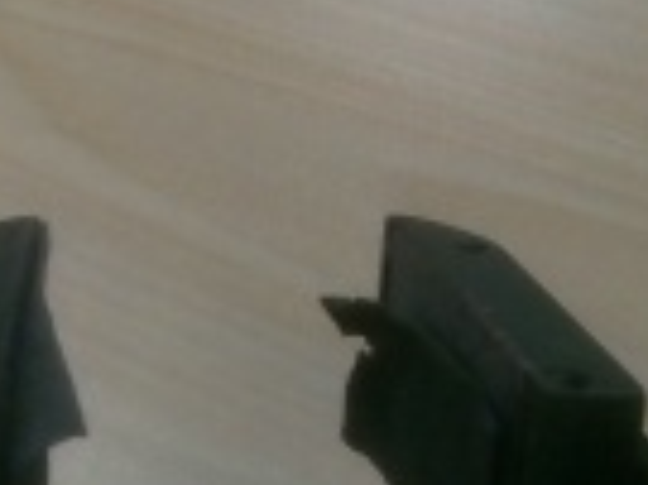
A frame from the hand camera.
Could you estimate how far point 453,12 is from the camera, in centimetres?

18.9 cm

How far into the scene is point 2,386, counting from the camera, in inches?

2.8 in

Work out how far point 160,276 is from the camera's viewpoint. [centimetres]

15.2 cm

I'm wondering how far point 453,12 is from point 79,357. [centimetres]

9.1 cm

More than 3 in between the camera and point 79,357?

yes

